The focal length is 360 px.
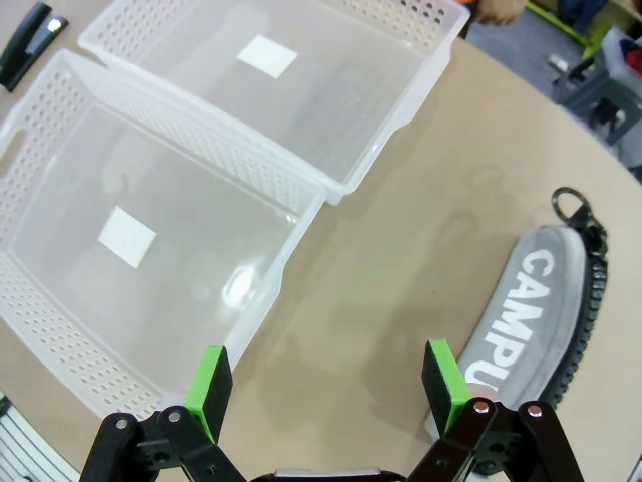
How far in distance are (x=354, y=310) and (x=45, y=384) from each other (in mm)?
308

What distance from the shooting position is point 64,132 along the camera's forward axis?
0.290 metres

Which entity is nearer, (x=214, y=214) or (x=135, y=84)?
(x=135, y=84)

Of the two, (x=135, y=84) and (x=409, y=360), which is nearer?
(x=135, y=84)

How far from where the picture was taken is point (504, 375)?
0.231m

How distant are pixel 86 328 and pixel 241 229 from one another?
0.169 m

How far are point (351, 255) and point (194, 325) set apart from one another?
140 mm

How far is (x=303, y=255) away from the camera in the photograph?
0.291 m

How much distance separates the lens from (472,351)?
26.7 cm

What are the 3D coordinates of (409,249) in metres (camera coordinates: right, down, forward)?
(0.072, 0.003, 0.295)

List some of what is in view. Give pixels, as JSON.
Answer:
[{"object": "black stapler", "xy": [24, 39]}]

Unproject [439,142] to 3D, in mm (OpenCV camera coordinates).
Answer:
(107, -95, 312)

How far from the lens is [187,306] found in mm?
279

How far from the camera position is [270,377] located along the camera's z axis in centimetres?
27.5

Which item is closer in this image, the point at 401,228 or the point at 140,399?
the point at 140,399

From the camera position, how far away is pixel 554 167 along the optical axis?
0.314m

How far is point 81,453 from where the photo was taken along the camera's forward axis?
0.829ft

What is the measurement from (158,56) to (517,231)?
1.287 ft
